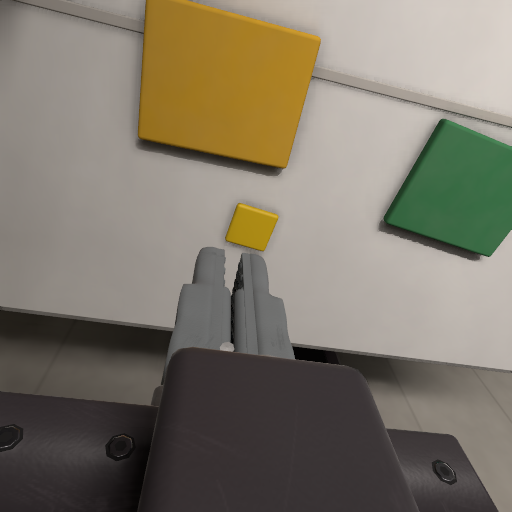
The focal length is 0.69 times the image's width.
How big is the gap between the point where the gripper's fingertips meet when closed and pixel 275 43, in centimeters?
24.9

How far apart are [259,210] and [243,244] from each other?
0.046 meters

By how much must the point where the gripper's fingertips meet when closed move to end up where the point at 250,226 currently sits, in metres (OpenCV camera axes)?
(0.006, -0.043, 0.251)

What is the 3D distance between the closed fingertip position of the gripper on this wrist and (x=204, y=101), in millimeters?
234

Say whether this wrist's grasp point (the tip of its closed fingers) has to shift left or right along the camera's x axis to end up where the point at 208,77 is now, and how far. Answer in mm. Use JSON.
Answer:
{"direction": "left", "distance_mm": 30}

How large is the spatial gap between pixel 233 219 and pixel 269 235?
46 mm

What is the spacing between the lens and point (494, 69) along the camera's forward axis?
1.140 feet

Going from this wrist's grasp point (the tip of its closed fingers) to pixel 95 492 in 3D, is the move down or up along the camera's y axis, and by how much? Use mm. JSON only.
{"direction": "down", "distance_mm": 26}

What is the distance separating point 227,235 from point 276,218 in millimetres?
59

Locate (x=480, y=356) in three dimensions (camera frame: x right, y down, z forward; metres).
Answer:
(0.345, 0.154, 0.555)

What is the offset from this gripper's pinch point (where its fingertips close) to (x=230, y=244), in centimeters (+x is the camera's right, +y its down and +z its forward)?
(-1.8, -2.3, 27.1)

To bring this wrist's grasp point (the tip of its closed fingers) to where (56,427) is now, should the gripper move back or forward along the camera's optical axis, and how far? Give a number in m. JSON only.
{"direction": "back", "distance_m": 0.096}

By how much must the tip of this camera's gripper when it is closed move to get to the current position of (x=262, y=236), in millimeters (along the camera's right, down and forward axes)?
(20, -32, 259)

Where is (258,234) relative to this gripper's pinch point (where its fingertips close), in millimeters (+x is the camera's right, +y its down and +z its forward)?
(15, -34, 257)

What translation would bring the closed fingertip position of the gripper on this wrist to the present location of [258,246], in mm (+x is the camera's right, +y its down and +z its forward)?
(15, -21, 265)

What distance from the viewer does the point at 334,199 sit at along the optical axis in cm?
40.7

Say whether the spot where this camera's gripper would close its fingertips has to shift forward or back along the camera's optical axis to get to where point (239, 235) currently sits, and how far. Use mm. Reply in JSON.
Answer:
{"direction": "forward", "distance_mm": 256}

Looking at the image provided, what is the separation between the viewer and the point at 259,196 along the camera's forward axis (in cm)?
39.9

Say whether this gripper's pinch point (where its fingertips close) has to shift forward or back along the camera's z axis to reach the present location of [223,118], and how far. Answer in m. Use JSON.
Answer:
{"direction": "forward", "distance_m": 0.184}

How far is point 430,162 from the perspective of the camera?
0.376 m
